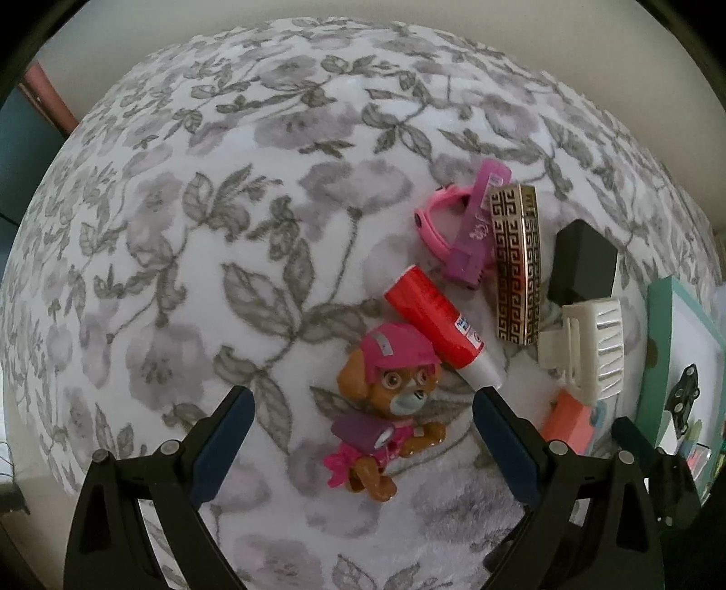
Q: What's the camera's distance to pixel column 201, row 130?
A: Pixel column 201, row 130 sits about 17.4 centimetres away.
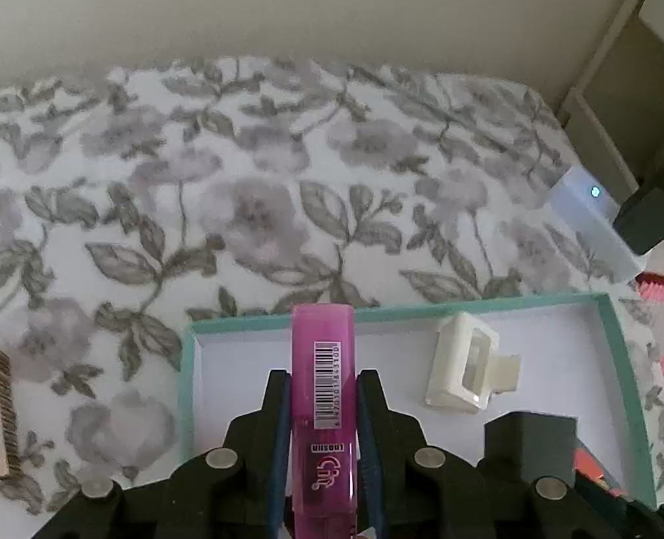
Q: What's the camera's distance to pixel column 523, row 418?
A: Pixel column 523, row 418 sits about 15.3 centimetres away.
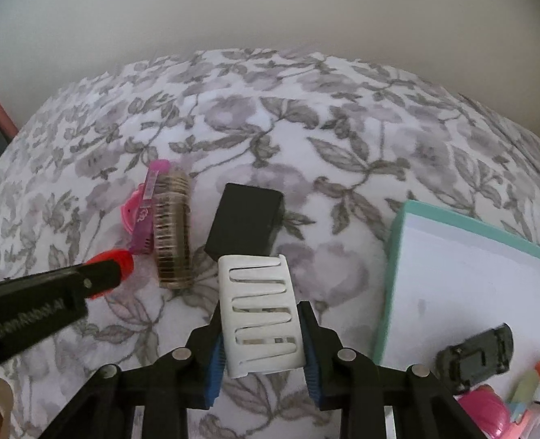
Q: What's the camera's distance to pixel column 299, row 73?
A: Pixel column 299, row 73 sits about 29.4 centimetres away.
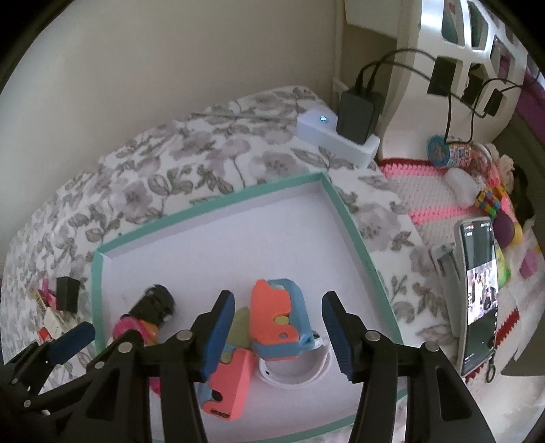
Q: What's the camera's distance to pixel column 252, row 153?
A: Pixel column 252, row 153 sits about 26.4 centimetres away.
